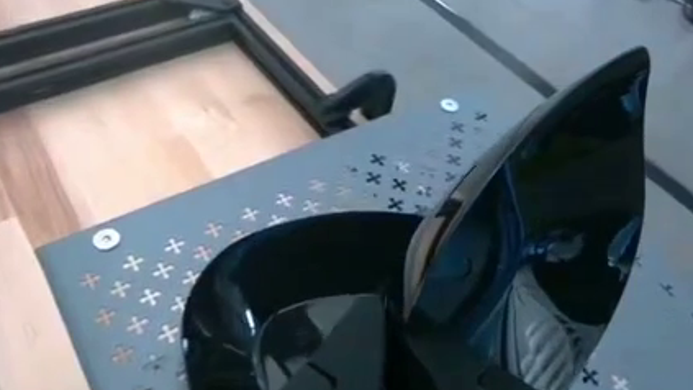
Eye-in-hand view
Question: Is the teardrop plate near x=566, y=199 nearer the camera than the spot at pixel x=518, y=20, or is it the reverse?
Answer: teardrop plate near x=566, y=199

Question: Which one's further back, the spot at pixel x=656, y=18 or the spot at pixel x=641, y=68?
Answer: spot at pixel x=656, y=18

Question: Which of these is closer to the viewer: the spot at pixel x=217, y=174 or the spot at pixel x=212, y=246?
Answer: spot at pixel x=212, y=246

